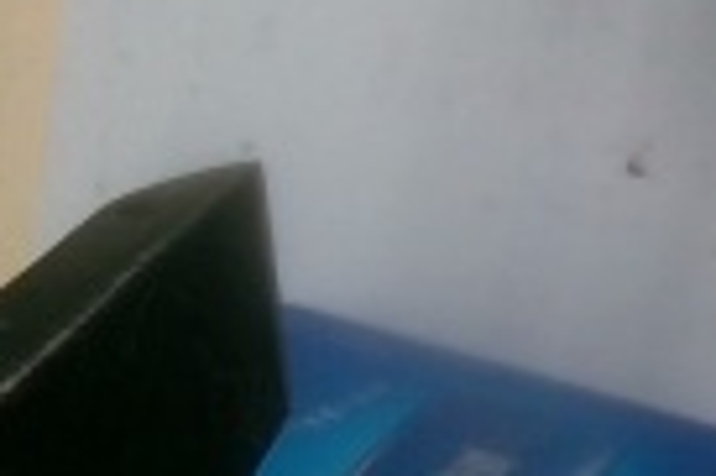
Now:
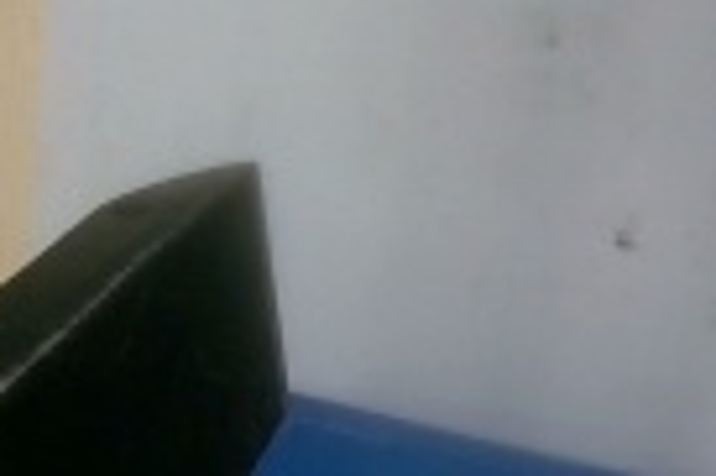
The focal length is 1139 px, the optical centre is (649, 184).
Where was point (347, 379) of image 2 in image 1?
[353, 294]
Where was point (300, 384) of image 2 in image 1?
[305, 298]
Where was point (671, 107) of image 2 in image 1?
[689, 36]
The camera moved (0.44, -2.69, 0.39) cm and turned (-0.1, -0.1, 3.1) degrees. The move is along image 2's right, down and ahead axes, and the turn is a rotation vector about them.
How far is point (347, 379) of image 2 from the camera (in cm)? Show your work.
In image 1: (353, 294)
Lens distortion: small
With the camera's turn undone = (353, 294) rotated by (0.1, 0.1, -3.1) degrees = (361, 308)
Disparity in y = 308 - 379 = -71 px
Pixels from centre = 308 - 184 = 124 px
Depth = (focal length × move down - pixels from centre × move ahead) / disparity = (1139 × (-2.69) - 124 × 0.39) / (-71) = (-3063.91 - 48.36) / (-71) = -3112.27 / (-71) = 43.8 cm
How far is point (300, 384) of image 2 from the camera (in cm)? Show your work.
In image 1: (305, 298)
Lens distortion: small
With the camera's turn undone = (305, 298) rotated by (0.1, 0.1, -3.1) degrees = (314, 314)
Disparity in y = 314 - 384 = -70 px
Pixels from centre = 314 - 184 = 130 px
Depth = (focal length × move down - pixels from centre × move ahead) / disparity = (1139 × (-2.69) - 130 × 0.39) / (-70) = (-3063.91 - 50.7) / (-70) = -3114.61 / (-70) = 44.5 cm
